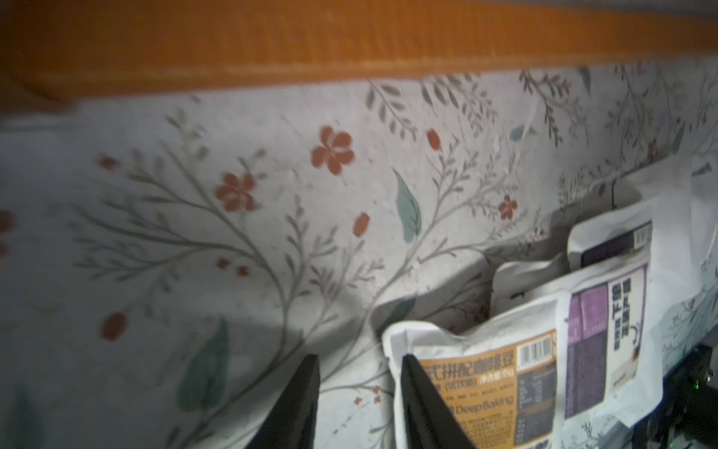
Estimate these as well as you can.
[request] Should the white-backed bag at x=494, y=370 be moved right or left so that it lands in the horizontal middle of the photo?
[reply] left
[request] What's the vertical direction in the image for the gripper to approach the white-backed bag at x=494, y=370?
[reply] down
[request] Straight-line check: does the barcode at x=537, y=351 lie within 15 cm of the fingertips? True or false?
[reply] true
